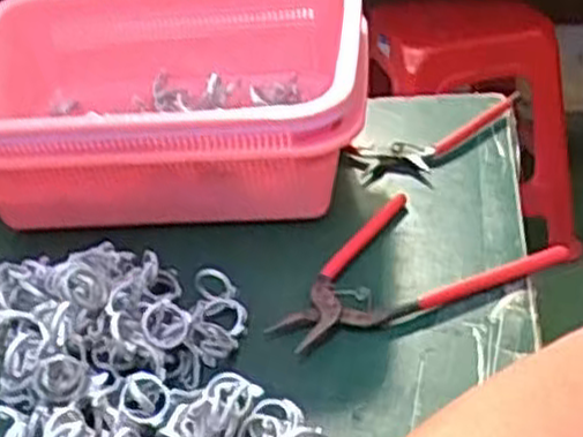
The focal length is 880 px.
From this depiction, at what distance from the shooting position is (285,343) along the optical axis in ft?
1.455

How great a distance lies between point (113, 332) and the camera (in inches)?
16.44

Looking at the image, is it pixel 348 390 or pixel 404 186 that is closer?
pixel 348 390

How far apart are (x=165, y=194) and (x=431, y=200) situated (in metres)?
0.165

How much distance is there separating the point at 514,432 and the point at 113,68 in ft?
1.462

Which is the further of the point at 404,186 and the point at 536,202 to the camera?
the point at 536,202

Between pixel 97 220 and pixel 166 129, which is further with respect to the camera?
pixel 97 220

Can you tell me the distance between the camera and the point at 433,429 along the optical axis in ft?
0.962

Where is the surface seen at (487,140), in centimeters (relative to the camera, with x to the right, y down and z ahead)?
(13.5, -5.4, 60.4)

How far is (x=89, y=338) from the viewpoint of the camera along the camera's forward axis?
1.386ft

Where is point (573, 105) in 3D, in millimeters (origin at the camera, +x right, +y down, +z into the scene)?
(683, -275, 2125)

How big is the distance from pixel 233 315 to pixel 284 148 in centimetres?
9.6

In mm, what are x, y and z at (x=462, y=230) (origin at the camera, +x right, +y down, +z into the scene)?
(102, 7, 522)

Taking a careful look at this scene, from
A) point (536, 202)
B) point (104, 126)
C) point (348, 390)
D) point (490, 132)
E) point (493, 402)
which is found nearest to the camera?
point (493, 402)

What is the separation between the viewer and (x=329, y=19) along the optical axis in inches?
24.33

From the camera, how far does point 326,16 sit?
0.616 m

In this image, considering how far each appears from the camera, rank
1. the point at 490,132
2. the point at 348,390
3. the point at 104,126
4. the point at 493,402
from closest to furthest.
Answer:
the point at 493,402 → the point at 348,390 → the point at 104,126 → the point at 490,132

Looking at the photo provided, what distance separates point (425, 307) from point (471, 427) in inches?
6.70

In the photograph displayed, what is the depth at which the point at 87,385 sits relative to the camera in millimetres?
413

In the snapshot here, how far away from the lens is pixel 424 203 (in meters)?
0.551

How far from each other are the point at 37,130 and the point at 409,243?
0.220m

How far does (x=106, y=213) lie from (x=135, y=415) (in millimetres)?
181

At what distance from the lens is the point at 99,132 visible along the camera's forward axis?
19.13 inches
